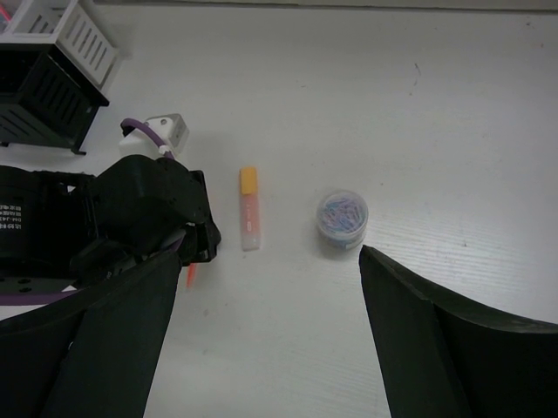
<question>How far away does the spot at (277, 131) sit from the point where this was shot? In meters, please. A rough figure will do. Digits only.</question>
<answer>0.51</answer>
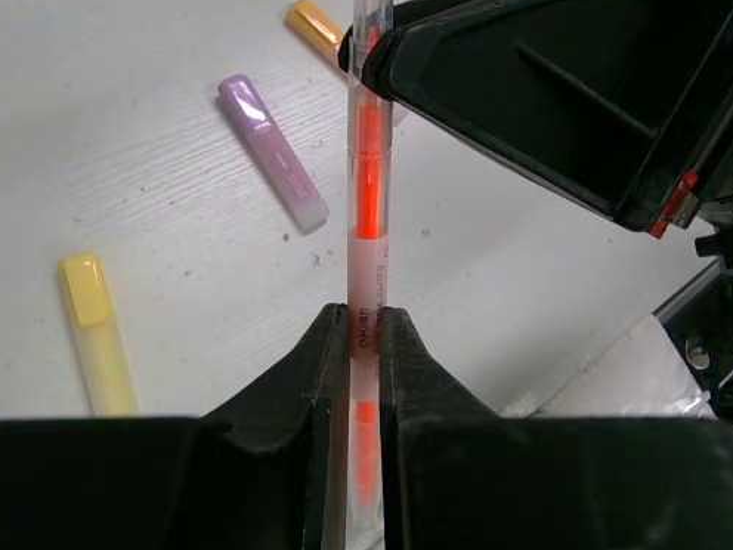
<question>How far away does the spot at (14, 343) sit from the point where this was shot? In meters, please. A rough figure will do. Digits only.</question>
<answer>0.34</answer>
